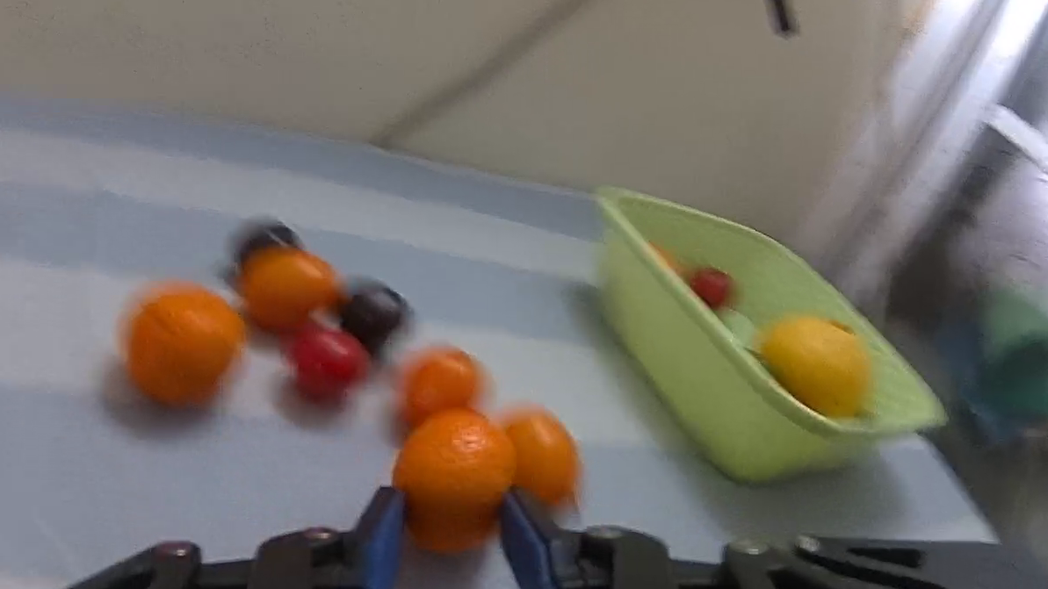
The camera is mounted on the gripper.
Width-wise, the small red tomato near (326, 359) comes in at 0.023 metres.
Comparing the yellow fruit near (814, 355) with the small red tomato near (326, 359), the object at greater depth is the yellow fruit.
From the viewpoint of this photo, the green basket is 0.235 metres away.
Straight-line distance, the yellow fruit near (814, 355) to the small red tomato near (326, 359): 0.218 metres.
